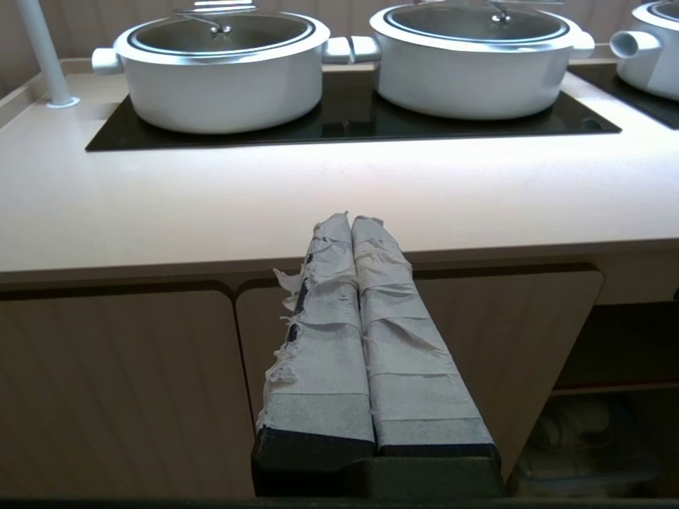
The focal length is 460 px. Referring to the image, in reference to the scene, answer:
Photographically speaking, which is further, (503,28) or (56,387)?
(503,28)

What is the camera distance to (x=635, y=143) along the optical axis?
27.37 inches

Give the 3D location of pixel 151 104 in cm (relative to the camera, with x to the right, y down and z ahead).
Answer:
(-27.9, -22.2, 66.5)

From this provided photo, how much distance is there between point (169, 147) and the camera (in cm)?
64.8

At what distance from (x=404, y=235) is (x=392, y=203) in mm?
65

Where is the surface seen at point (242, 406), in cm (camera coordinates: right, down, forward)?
(-12.5, 19.4, 57.7)

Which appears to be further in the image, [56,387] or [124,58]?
[124,58]

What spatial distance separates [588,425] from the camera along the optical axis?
1.034 m

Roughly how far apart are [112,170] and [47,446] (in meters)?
0.386

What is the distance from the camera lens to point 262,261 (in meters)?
0.446

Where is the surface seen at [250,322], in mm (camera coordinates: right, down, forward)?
(-97, 74, 490)

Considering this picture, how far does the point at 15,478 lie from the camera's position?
2.108 feet

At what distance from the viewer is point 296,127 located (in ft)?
2.339

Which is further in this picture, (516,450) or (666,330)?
(666,330)

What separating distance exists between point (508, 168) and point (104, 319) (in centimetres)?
52.5

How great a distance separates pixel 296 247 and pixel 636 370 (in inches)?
30.46

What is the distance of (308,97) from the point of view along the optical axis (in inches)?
28.11

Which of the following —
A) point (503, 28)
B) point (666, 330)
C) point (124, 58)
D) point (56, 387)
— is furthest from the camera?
point (666, 330)

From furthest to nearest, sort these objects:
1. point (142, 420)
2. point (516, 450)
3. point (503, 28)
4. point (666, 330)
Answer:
point (666, 330)
point (503, 28)
point (516, 450)
point (142, 420)

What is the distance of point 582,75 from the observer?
0.938m

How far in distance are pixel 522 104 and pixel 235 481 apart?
726mm

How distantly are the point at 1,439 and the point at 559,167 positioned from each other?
82.9 centimetres

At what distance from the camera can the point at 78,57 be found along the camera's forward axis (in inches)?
38.23
